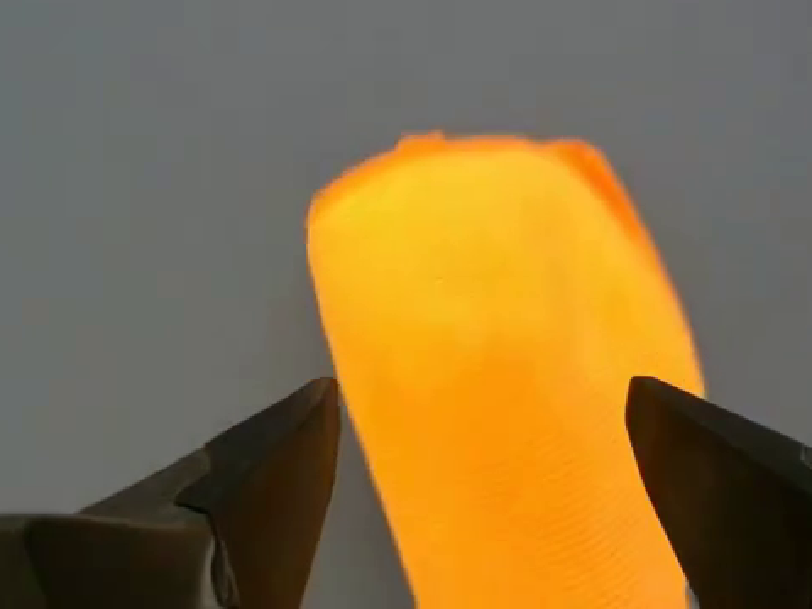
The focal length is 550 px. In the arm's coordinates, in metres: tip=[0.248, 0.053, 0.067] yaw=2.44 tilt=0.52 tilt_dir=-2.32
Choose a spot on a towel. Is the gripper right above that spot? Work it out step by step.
Towel: at (504, 356)
Spot straight below the gripper: (471, 407)
Offset right in the image ≈ 0.008 m
Offset up in the image ≈ 0.014 m
Image right, in the arm's axes = (cos(yaw), sin(yaw)) = (cos(2.44), sin(2.44)) = (-0.764, 0.645)
Image up, in the arm's axes = (-sin(yaw), cos(yaw)) = (-0.645, -0.764)
Move = offset right · image right + offset up · image up = 0.008 · (-0.764, 0.645) + 0.014 · (-0.645, -0.764) = (-0.015, -0.006) m
Goal = tip + move = (0.248, 0.053) + (-0.015, -0.006) = (0.233, 0.047) m
Length of the move = √((-0.015)² + (-0.006)²) = 0.016 m
Lined up (within 0.02 m)? 0.016 < 0.02, so yes
